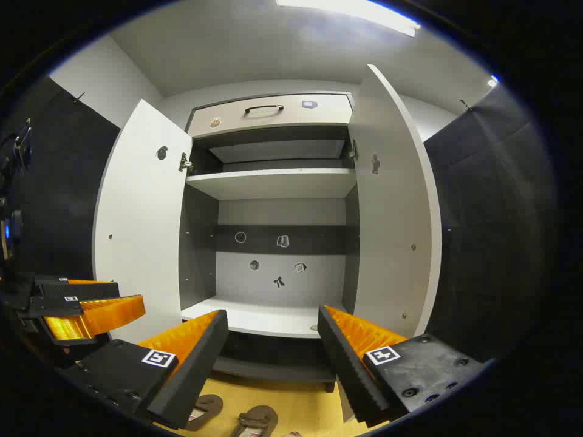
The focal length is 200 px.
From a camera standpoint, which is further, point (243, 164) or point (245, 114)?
point (243, 164)

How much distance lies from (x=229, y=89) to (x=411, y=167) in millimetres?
2043

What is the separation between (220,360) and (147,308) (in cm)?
30.8

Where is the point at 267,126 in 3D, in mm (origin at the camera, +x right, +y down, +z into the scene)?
(-60, -295, 488)

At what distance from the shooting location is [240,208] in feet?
2.484

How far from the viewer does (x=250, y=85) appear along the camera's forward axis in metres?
1.498

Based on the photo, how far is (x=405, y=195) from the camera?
0.219 meters

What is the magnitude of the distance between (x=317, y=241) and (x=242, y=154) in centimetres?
47.0

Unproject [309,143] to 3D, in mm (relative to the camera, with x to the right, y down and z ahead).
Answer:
(66, -286, 610)

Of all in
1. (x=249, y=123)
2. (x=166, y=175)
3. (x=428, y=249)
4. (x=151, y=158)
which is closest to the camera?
(x=428, y=249)

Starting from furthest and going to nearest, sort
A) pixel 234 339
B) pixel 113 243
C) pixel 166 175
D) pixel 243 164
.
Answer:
pixel 243 164 → pixel 234 339 → pixel 166 175 → pixel 113 243

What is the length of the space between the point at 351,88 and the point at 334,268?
188.5cm

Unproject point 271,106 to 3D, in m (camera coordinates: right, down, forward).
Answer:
(-0.050, -0.381, 0.488)

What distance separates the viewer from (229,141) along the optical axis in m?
0.554

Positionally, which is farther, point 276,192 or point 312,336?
point 276,192

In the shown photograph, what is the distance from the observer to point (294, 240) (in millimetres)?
717

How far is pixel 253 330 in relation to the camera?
15.69 inches

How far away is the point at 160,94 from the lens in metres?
1.251

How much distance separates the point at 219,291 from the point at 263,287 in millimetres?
188

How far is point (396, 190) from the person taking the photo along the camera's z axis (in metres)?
0.247

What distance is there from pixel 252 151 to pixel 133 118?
0.451 m

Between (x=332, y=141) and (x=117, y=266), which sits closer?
(x=117, y=266)

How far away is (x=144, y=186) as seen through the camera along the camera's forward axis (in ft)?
1.080
